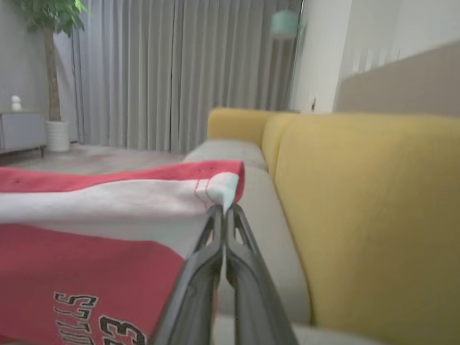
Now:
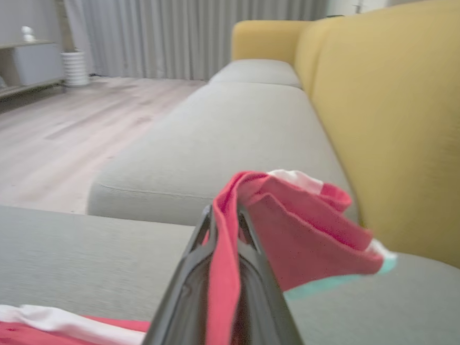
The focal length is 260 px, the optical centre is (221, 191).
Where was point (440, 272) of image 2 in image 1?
out of view
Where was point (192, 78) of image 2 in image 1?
[170, 150]
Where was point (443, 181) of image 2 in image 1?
[367, 266]
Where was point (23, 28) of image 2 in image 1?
[12, 97]
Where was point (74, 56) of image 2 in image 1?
[58, 125]
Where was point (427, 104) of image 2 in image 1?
[349, 202]
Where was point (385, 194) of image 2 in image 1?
[327, 275]
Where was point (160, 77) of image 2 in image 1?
[140, 148]
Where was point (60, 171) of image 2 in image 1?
hidden
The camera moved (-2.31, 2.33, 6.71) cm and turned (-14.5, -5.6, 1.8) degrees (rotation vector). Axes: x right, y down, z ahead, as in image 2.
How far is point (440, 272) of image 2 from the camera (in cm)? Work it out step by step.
In image 1: out of view, so can't triangulate
Depth by eye ≈ 31.9 cm
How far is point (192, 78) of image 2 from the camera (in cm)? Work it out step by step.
In image 1: (170, 150)
Lens distortion: small
Without the rotation = (170, 150) rotated by (14.5, 5.6, -1.8) degrees = (191, 81)
Disparity in y = 81 − 78 = 3 px, too small to triangulate
Depth by eye ≈ 337.8 cm
